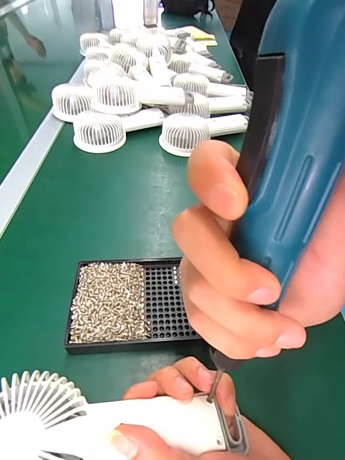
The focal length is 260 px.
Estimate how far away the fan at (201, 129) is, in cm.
48.2
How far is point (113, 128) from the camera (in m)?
0.447
